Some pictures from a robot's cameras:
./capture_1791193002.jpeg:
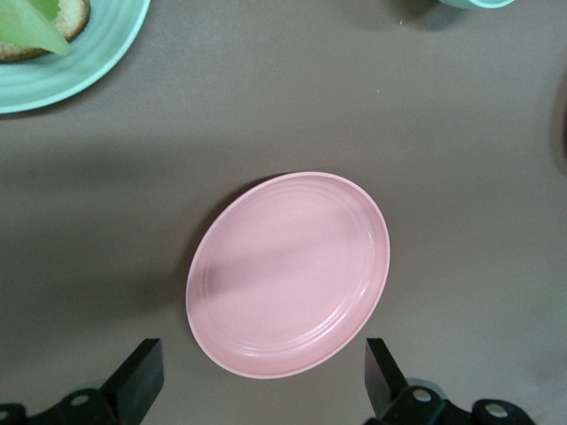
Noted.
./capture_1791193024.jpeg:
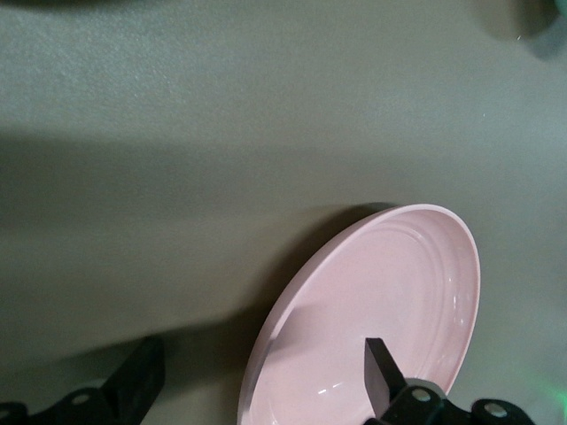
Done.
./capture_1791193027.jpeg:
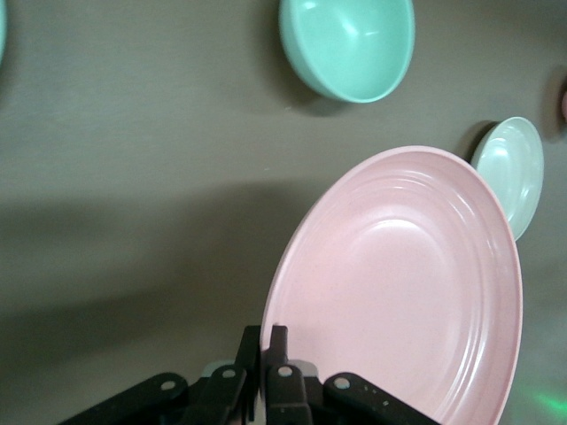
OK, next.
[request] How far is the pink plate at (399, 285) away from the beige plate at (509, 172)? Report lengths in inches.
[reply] Approximately 18.2 inches.
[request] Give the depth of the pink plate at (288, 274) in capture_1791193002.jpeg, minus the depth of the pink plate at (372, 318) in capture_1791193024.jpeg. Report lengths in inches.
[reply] 4.0 inches.
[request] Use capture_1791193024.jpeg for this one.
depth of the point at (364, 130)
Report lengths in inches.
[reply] Approximately 7.2 inches.
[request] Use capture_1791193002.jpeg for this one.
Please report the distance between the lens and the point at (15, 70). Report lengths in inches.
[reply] Approximately 7.6 inches.
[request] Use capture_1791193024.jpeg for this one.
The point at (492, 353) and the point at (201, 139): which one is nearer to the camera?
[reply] The point at (201, 139).
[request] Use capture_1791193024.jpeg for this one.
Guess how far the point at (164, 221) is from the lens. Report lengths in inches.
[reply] Approximately 5.2 inches.
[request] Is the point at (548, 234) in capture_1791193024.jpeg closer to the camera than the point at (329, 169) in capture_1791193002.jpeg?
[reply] Nope.
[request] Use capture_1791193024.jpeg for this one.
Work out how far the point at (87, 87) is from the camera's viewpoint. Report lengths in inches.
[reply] Approximately 4.3 inches.
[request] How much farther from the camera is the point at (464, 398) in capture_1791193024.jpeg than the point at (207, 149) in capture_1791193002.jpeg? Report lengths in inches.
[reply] 3.7 inches.
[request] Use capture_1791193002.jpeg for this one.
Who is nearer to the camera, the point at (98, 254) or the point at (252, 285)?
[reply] The point at (98, 254).
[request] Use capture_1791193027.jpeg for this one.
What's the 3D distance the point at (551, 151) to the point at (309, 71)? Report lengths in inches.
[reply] Approximately 22.9 inches.
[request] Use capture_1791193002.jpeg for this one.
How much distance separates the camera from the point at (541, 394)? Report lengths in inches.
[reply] Approximately 26.0 inches.
